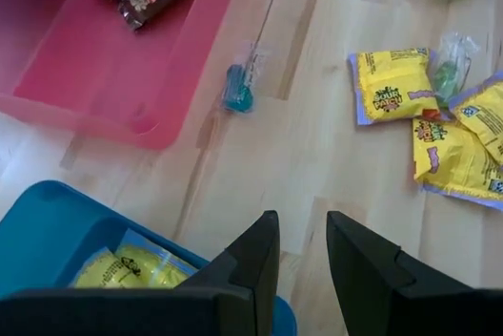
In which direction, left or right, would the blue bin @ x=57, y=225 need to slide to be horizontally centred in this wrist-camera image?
right
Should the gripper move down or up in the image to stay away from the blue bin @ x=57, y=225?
up
